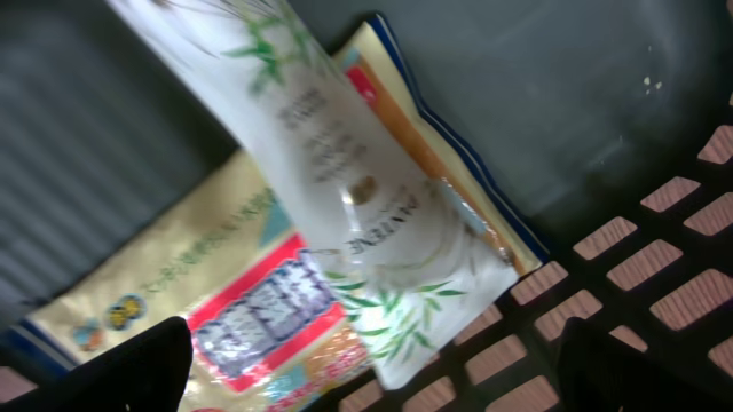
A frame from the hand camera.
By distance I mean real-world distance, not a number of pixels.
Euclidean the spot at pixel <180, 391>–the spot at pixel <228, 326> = 7.7cm
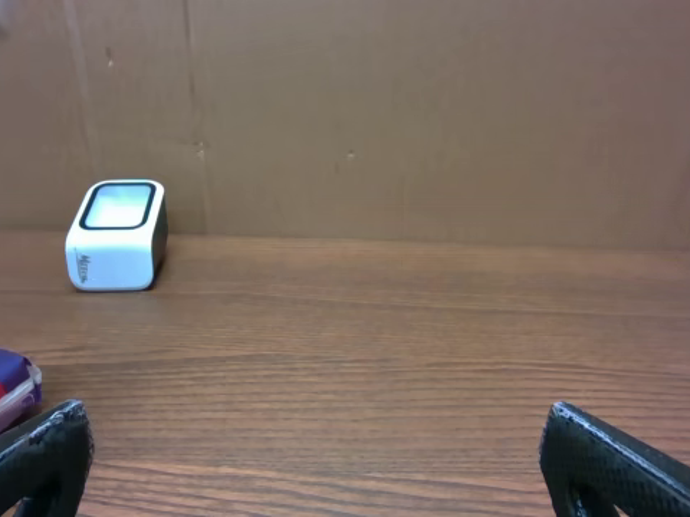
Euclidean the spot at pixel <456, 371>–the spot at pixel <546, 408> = 7.2cm
